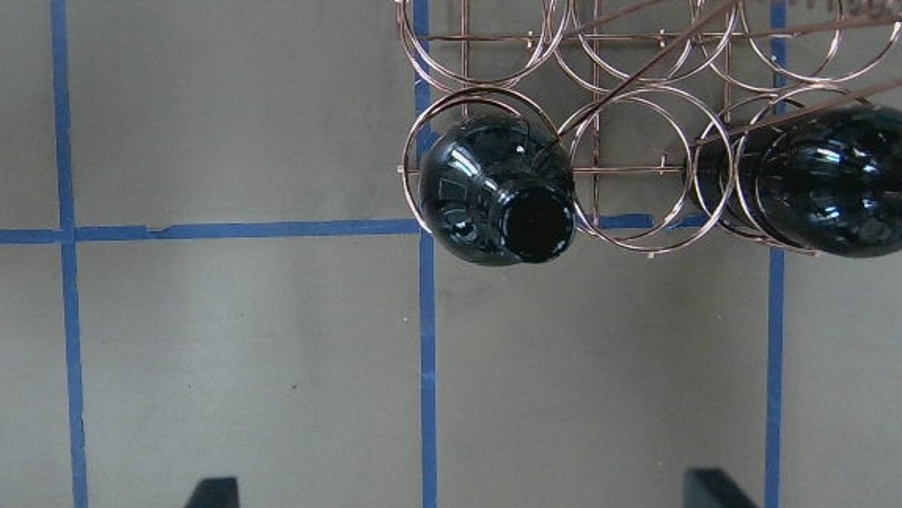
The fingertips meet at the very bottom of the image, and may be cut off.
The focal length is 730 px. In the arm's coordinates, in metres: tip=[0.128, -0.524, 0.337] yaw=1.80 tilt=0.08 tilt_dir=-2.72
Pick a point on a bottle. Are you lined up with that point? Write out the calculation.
Bottle: at (478, 165)
Going straight down, the gripper lands at: (430, 299)
Error right in the image: about 0.019 m
Error up in the image: about 0.080 m
Image right, in the arm's axes = (cos(yaw), sin(yaw)) = (cos(1.80), sin(1.80)) = (-0.227, 0.974)
Image up, in the arm's axes = (-sin(yaw), cos(yaw)) = (-0.974, -0.227)
Move = error right * image right + error up * image up = 0.019 * (-0.227, 0.974) + 0.080 * (-0.974, -0.227) = (-0.082, 0.000) m
New position = tip + move = (0.128, -0.524) + (-0.082, 0.000) = (0.046, -0.524) m
Length of the move = sqrt((-0.082)^2 + 0.000^2) = 0.082 m
Lined up (within 0.02 m)? 0.082 >= 0.02, so no
